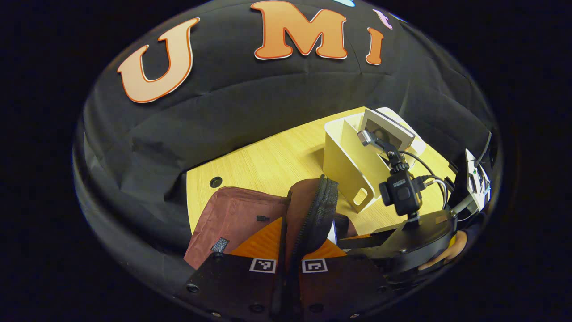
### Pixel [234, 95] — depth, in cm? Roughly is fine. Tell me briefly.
The camera is 39 centimetres from pixel [234, 95].

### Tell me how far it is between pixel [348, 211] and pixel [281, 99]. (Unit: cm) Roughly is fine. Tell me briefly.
49 centimetres or so.

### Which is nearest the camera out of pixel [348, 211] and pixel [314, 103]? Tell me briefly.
Pixel [348, 211], I think.

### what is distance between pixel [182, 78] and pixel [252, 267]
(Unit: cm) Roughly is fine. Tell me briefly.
They're about 48 centimetres apart.

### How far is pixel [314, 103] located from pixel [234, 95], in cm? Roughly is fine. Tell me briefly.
35 centimetres or so.

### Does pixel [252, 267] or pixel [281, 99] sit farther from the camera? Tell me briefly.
Pixel [281, 99] is the more distant one.

